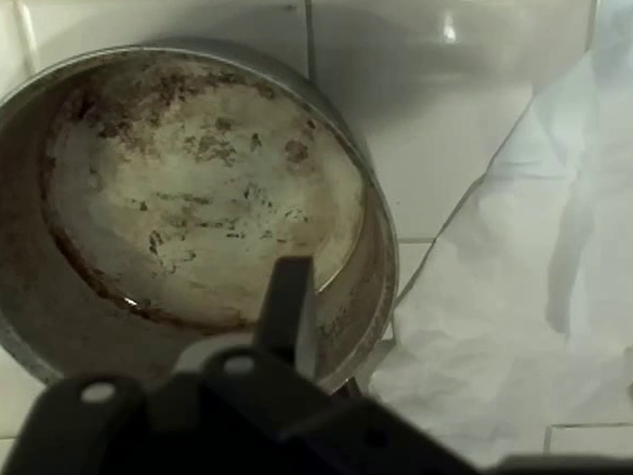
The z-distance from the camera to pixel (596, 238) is thirty-four centimetres.
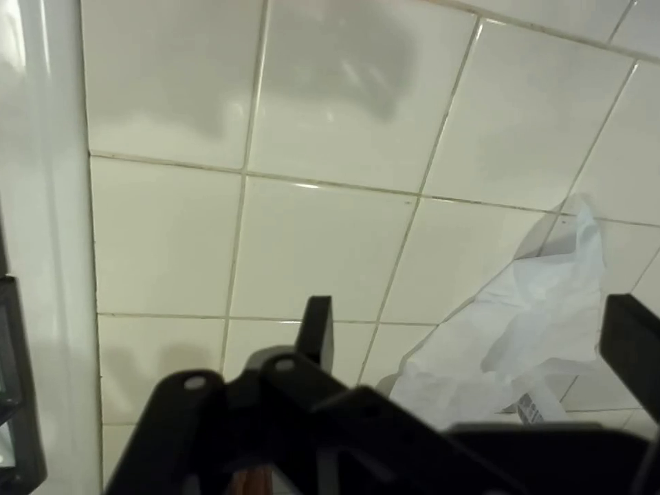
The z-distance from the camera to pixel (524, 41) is twenty-eight centimetres.
